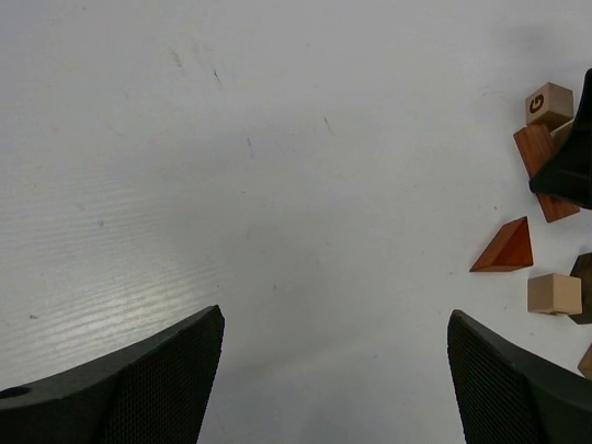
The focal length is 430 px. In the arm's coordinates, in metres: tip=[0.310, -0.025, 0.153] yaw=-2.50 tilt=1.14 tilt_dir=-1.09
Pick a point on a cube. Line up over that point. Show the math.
Cube: pixel (554, 293)
Where the gripper would land: (268, 339)
Gap right in the image ≈ 0.222 m
Gap up in the image ≈ 0.043 m
Image right, in the arm's axes = (cos(yaw), sin(yaw)) = (cos(-2.50), sin(-2.50)) = (-0.801, -0.598)
Image up, in the arm's axes = (-sin(yaw), cos(yaw)) = (0.598, -0.801)
Move = gap right × image right + gap up × image up = 0.222 × (-0.801, -0.598) + 0.043 × (0.598, -0.801) = (-0.152, -0.167) m
Goal = tip + move = (0.310, -0.025) + (-0.152, -0.167) = (0.158, -0.192) m
Length of the move = √((-0.152)² + (-0.167)²) = 0.226 m
Already lined up (within 0.02 m)? 0.226 ≥ 0.02, so no
